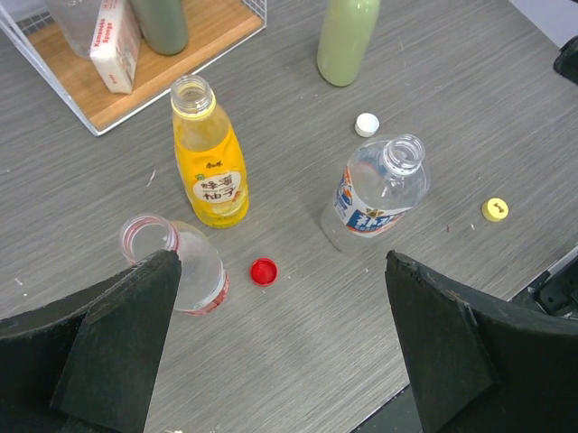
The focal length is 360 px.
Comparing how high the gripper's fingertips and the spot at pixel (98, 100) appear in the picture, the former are lower.
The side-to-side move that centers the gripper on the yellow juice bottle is 6.1 cm to the left.
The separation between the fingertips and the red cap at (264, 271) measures 27.1 cm.
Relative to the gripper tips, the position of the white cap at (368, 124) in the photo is higher.
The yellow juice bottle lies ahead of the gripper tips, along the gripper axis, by 14.0 cm.
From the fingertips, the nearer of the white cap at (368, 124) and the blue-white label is the blue-white label.
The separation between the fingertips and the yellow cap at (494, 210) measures 41.4 cm.
